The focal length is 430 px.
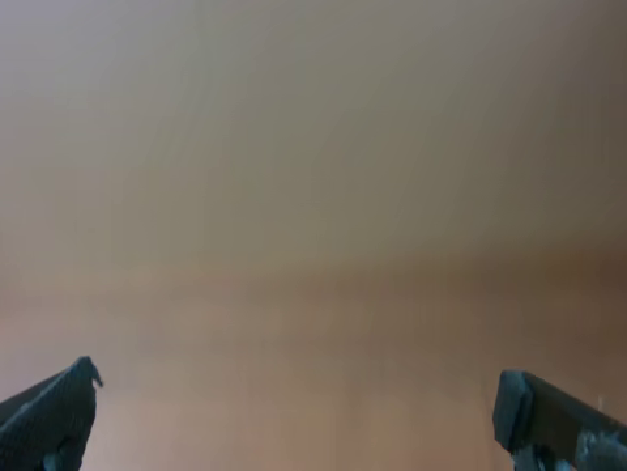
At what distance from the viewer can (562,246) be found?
55.9 centimetres

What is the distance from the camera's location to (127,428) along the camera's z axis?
36.9 cm

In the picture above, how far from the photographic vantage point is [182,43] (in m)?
0.56

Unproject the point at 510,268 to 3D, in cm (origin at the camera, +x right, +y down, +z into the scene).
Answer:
(24.3, 4.1, 52.9)

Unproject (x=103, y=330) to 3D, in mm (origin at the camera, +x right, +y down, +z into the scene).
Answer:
(-269, 121, 533)

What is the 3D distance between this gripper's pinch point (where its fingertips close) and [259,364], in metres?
0.35

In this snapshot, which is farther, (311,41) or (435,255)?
(435,255)

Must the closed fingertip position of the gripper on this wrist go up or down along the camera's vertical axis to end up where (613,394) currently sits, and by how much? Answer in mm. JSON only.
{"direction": "down", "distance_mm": 88}

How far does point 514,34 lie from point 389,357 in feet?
1.36

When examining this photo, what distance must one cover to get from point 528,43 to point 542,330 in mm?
345

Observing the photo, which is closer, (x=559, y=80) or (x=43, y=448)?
(x=43, y=448)

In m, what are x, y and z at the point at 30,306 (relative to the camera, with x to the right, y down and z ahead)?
(-0.431, 0.109, 0.629)

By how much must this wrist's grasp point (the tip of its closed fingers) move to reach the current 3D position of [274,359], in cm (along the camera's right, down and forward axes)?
(-3.6, 9.1, 33.5)

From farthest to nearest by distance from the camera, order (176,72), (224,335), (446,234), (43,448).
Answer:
(446,234) → (176,72) → (224,335) → (43,448)

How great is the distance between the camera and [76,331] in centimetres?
54.1

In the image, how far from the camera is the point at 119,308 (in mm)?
585

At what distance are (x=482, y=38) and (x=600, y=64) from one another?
14.5 centimetres

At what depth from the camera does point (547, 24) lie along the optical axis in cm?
51.0

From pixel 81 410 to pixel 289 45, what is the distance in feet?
1.78

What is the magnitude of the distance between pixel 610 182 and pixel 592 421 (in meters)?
0.62

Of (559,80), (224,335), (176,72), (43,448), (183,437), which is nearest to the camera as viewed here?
(43,448)

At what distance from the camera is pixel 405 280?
1.769ft

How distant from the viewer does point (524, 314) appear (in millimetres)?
438

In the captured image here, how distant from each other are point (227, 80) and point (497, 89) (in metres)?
0.35

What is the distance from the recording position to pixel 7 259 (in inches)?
29.15

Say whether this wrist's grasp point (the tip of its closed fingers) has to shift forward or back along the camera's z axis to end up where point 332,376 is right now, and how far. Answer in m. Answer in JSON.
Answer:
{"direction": "forward", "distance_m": 0.300}

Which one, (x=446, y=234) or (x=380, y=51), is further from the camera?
(x=446, y=234)
